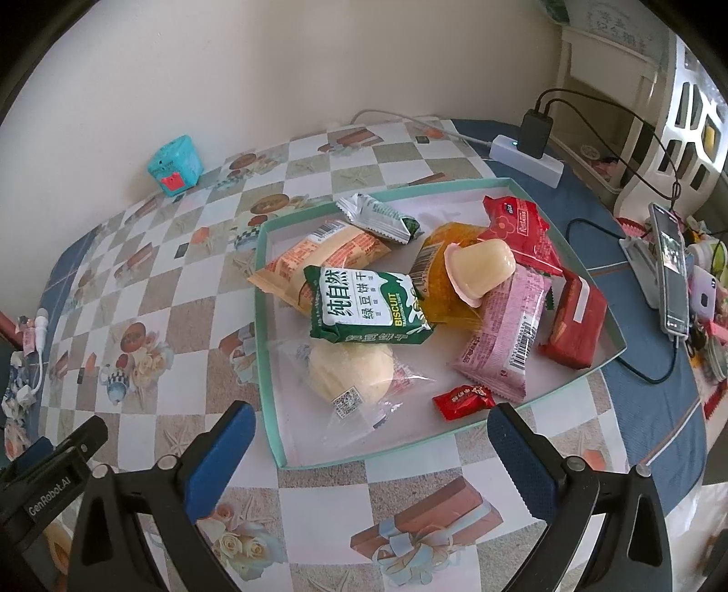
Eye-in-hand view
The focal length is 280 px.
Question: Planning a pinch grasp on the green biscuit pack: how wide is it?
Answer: Just about 0.045 m.

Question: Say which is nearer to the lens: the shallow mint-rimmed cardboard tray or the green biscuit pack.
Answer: The green biscuit pack, it seems.

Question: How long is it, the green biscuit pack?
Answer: around 0.063 m

